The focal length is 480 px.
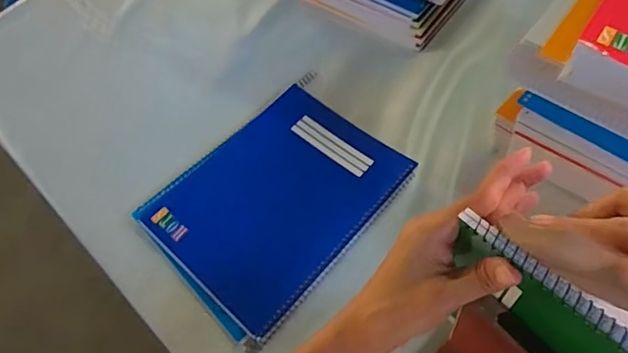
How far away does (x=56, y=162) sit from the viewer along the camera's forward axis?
77.2 cm

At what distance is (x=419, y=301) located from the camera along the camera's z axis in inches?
11.66

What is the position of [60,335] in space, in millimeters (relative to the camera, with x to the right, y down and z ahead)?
(-786, 492, 1561)

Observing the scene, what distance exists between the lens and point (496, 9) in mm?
673

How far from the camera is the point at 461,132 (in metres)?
0.59

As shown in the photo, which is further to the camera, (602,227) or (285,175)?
(285,175)

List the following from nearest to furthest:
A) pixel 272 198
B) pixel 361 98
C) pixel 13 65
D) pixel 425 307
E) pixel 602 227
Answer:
pixel 602 227
pixel 425 307
pixel 272 198
pixel 361 98
pixel 13 65

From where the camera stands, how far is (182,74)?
70.9cm

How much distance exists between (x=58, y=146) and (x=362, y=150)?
50.7cm

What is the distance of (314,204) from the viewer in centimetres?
55.4

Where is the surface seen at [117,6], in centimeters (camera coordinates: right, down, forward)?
(-32.1, -28.0, 79.4)

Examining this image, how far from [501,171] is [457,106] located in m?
0.32

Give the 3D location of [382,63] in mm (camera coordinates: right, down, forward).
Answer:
(96, -158, 656)

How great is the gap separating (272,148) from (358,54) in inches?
7.79

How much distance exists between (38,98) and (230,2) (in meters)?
0.35

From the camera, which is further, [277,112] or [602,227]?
[277,112]

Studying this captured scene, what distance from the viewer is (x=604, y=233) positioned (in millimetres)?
234

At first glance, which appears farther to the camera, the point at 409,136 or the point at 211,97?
the point at 211,97

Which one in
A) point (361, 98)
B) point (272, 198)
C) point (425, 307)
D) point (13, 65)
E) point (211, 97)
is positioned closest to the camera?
point (425, 307)

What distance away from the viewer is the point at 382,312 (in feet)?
0.99

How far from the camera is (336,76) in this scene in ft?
2.12

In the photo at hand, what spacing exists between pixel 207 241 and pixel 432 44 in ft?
1.30

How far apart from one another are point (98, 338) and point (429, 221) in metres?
1.53
